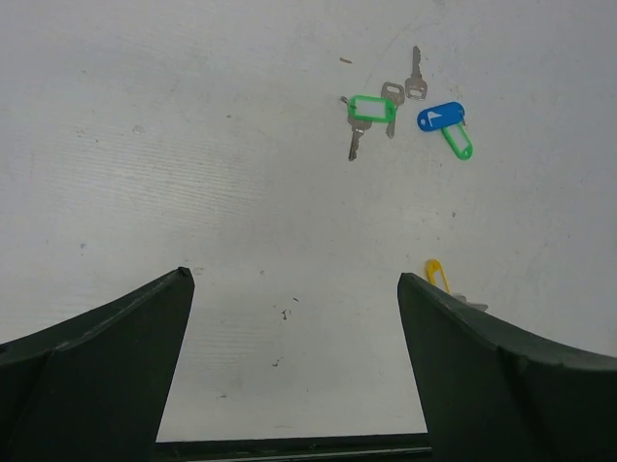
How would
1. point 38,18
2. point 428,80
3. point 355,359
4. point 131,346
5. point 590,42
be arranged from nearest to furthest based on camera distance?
point 131,346
point 38,18
point 355,359
point 428,80
point 590,42

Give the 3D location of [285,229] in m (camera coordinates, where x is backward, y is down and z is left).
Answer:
(-0.335, -0.001, 0.020)

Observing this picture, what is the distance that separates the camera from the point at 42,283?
0.901 feet

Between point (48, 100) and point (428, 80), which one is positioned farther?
point (428, 80)

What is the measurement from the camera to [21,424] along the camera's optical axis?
0.063 metres

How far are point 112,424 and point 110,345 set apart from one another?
0.020 metres

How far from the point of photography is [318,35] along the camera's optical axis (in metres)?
0.349

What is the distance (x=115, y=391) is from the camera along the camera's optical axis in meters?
0.092

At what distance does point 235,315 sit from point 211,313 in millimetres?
20

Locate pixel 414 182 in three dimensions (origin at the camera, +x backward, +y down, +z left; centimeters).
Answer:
(-37.8, -4.7, -10.4)

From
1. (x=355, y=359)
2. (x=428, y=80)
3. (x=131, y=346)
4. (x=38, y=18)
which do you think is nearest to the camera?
(x=131, y=346)

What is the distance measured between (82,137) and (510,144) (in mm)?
416

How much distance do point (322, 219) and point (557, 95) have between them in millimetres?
330

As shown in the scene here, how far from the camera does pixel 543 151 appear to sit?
43.6 cm

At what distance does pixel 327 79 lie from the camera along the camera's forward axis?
1.150 feet

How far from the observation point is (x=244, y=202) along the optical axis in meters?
0.324

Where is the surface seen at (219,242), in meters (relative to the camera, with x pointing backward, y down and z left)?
(-0.317, 0.009, 0.074)

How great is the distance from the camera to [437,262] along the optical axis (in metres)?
0.383

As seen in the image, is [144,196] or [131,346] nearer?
[131,346]

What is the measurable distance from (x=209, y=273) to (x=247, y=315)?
1.92 inches

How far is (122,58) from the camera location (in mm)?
295

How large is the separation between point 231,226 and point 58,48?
0.604 feet

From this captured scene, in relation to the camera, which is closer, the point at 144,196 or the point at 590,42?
the point at 144,196
